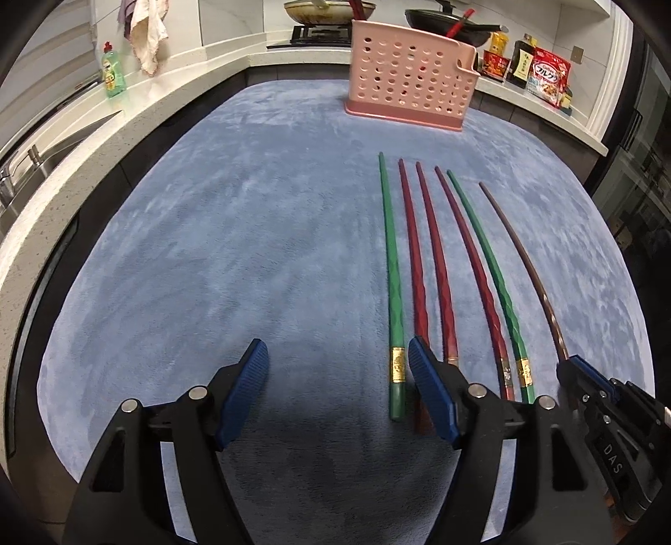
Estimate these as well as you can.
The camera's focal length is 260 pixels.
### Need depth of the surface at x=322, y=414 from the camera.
11.6 centimetres.

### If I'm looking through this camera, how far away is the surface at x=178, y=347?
12.8 centimetres.

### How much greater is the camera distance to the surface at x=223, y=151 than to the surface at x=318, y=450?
14.1 centimetres.

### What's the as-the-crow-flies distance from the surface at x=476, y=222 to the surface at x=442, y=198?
3.8 centimetres.

